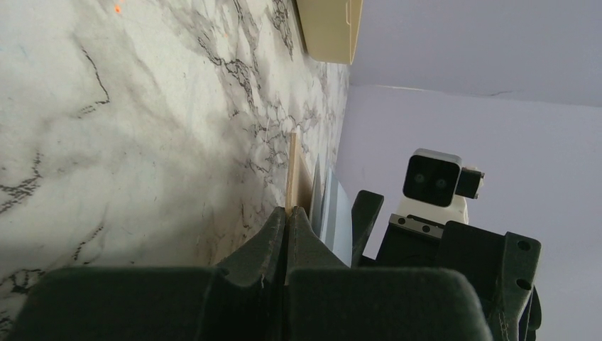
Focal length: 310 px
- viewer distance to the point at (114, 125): 8.6 cm
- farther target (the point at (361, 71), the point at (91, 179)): the point at (361, 71)
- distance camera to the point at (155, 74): 9.9 cm
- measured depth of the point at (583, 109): 77.3 cm
